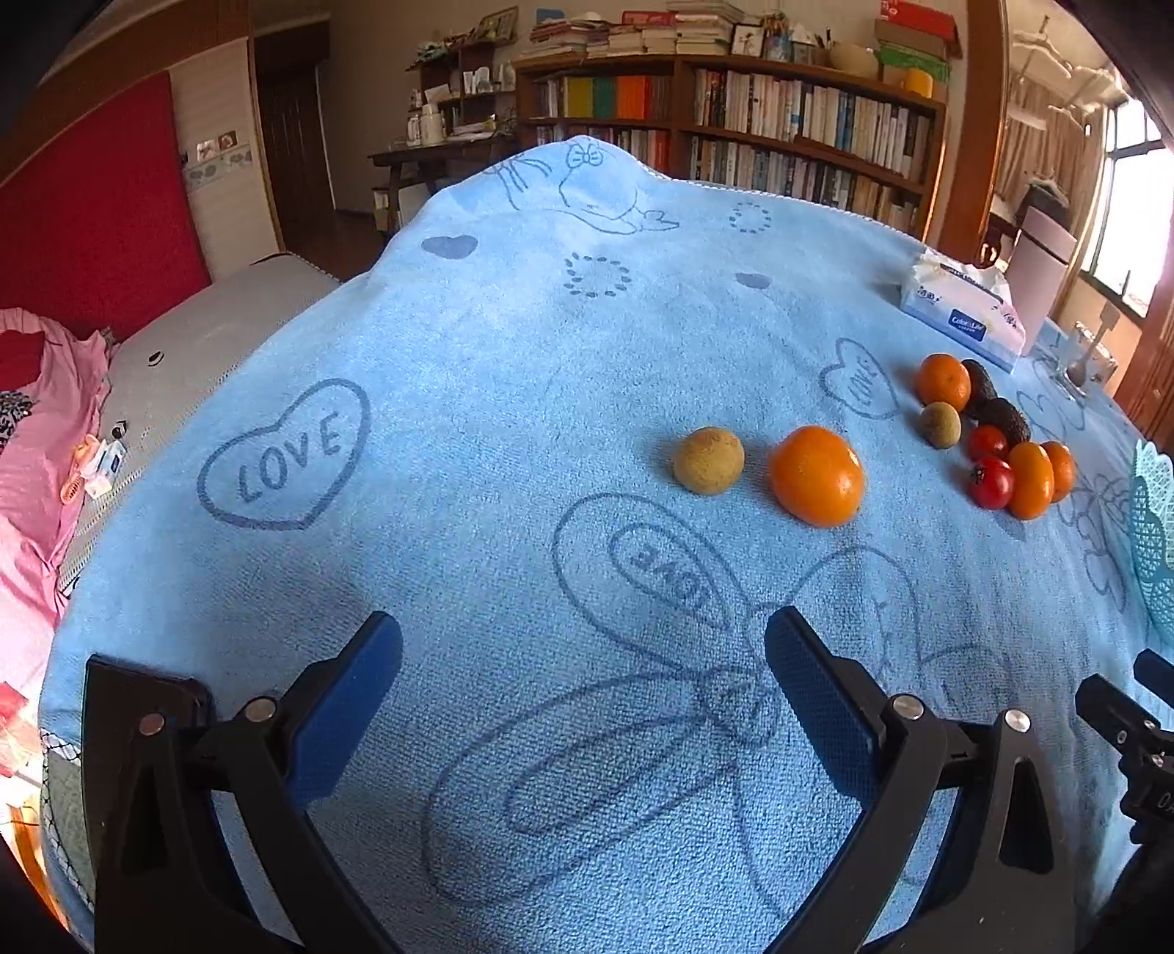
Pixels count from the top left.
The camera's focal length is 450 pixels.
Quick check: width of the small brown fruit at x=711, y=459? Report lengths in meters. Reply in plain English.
Roughly 0.026 m.
